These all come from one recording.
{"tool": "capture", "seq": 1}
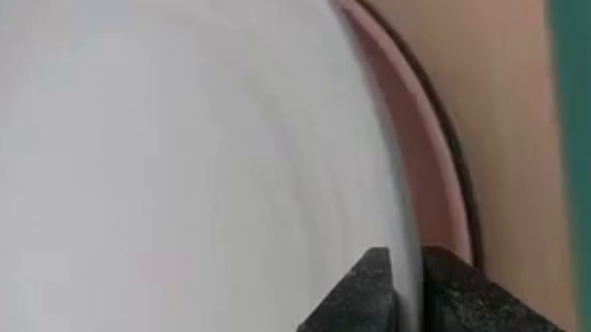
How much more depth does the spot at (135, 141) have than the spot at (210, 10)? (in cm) about 2.1 cm
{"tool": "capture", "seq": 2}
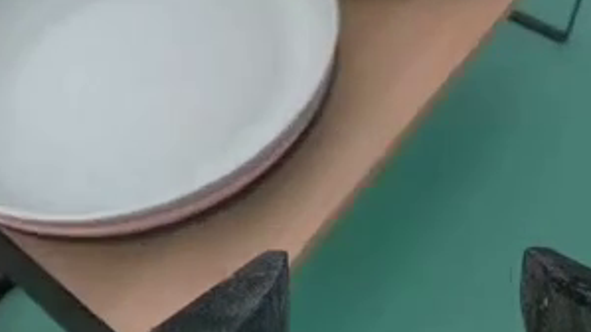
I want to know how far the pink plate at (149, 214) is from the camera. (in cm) about 25.2 cm
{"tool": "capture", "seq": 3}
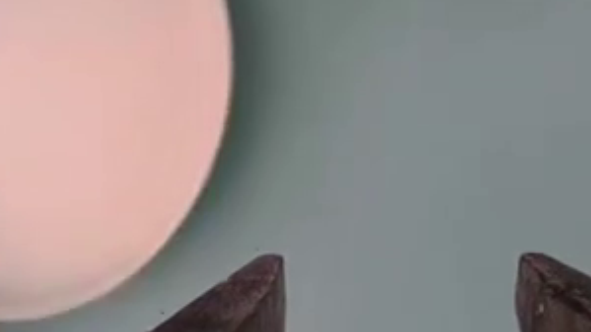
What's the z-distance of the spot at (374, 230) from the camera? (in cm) about 25.3 cm
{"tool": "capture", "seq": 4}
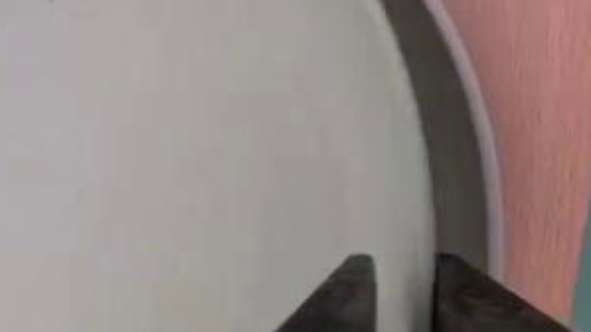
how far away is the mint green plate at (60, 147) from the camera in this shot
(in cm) about 17.8 cm
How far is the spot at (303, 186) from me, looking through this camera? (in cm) about 15.1 cm
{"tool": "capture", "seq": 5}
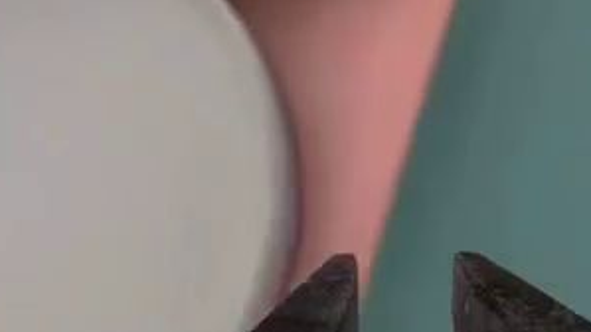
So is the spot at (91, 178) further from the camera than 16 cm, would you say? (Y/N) Y
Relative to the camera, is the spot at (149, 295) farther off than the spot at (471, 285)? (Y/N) Y
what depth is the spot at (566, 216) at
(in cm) about 34.0 cm
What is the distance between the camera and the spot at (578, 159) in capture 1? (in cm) about 28.0 cm
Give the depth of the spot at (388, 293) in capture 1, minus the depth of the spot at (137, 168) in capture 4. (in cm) -8.6 cm
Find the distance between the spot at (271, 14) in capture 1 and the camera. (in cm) about 12.0 cm
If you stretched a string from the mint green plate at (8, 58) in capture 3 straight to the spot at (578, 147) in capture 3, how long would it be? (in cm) about 23.6 cm
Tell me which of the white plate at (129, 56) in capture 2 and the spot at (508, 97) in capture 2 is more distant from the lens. the spot at (508, 97) in capture 2
